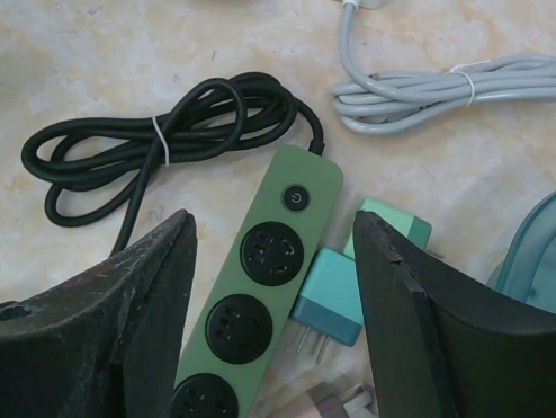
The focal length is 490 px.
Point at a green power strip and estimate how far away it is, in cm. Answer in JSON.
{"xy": [225, 356], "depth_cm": 26.1}
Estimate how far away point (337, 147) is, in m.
0.335
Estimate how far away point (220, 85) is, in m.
0.293
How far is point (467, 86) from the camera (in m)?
0.317
